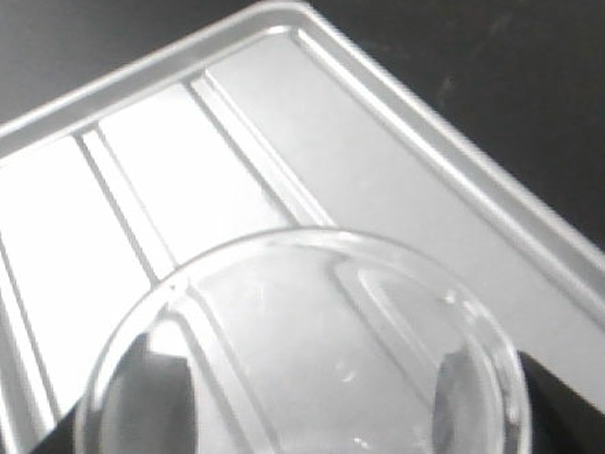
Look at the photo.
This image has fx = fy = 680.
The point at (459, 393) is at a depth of 11 cm.
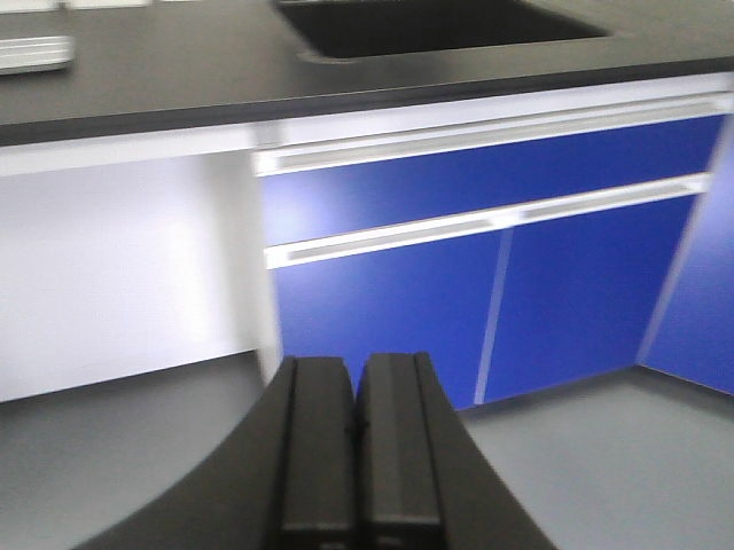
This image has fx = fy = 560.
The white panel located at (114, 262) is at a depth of 107 cm.
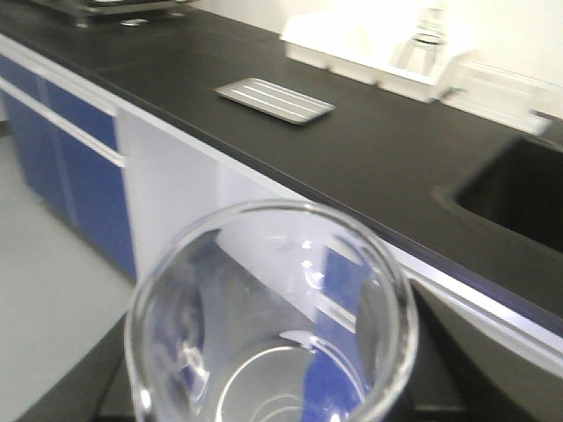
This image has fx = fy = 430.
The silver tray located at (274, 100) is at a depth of 101 cm.
